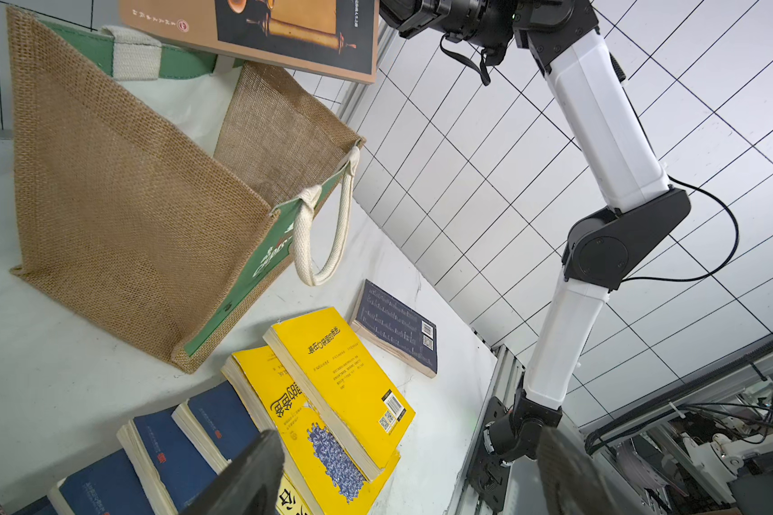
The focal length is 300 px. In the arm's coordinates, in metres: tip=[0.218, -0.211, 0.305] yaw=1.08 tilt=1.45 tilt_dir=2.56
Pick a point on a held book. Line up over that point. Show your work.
Held book: at (261, 32)
Going straight down, the gripper lands: below the image
Gap right in the image ~ -0.165 m
Gap up in the image ~ 0.294 m
Image right, in the arm's axes = (cos(yaw), sin(yaw)) = (cos(1.08), sin(1.08)) = (0.471, 0.882)
Image up, in the arm's axes = (-sin(yaw), cos(yaw)) = (-0.882, 0.471)
Move = gap right * image right + gap up * image up = -0.165 * (0.471, 0.882) + 0.294 * (-0.882, 0.471) = (-0.337, -0.007) m
Target = tip + move = (0.218, -0.211) + (-0.337, -0.007) = (-0.119, -0.218) m
Distance to move = sqrt((-0.337)**2 + (-0.007)**2) = 0.337 m
Lined up before the move (within 0.02 m)? 0.337 >= 0.02, so no
